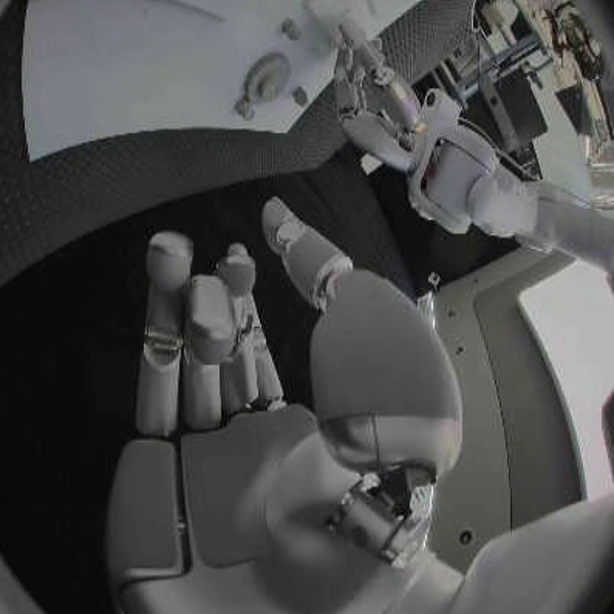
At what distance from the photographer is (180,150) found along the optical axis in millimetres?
200

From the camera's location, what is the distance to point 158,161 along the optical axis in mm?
184

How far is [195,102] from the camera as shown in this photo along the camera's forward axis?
152 mm

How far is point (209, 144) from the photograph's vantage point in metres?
0.23

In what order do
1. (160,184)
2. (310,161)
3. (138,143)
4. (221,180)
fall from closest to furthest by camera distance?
1. (138,143)
2. (160,184)
3. (221,180)
4. (310,161)

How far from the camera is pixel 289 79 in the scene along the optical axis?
0.697ft

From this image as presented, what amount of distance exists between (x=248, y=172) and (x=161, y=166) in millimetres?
236

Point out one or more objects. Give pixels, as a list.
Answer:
- board (107, 71)

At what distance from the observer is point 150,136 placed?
0.15 m

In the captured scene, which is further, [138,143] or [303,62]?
[303,62]

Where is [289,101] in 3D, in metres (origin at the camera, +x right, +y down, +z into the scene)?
(-0.021, -0.258, 0.262)

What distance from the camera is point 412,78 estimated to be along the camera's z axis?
0.41 m

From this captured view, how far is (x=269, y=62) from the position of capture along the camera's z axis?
0.16 metres

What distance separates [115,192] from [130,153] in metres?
0.05

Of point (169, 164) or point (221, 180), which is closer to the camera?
point (169, 164)

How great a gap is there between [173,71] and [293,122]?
0.889 ft

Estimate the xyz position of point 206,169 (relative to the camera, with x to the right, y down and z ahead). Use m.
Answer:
(-0.161, -0.178, 0.281)

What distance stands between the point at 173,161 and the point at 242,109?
0.11 m
